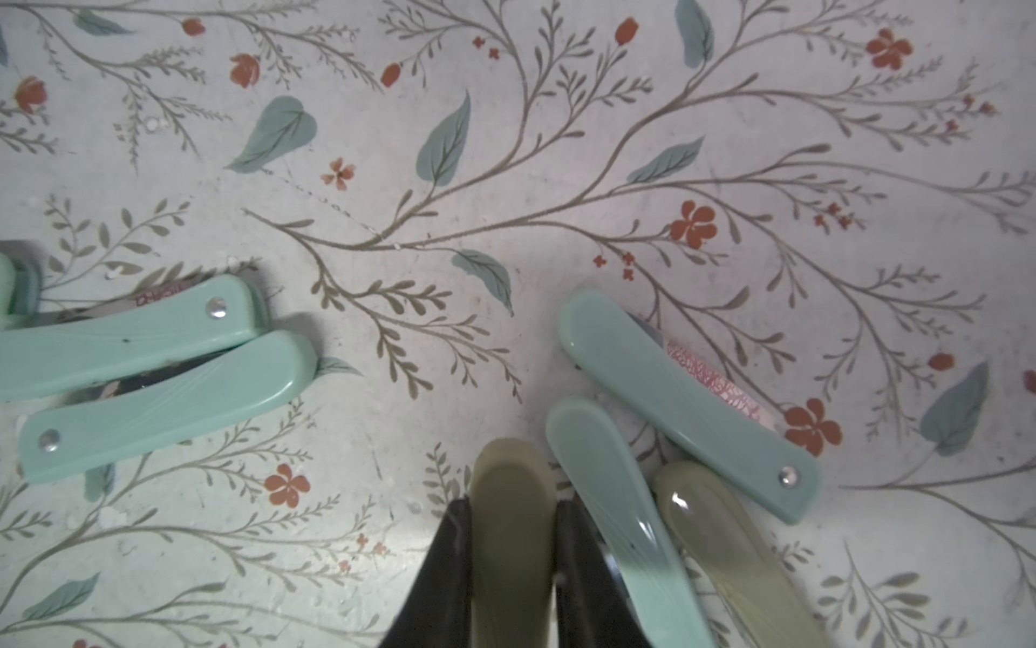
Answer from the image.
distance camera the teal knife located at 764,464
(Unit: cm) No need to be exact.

12 centimetres

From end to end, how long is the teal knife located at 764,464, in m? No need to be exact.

0.10 metres

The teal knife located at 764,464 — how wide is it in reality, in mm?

20 millimetres

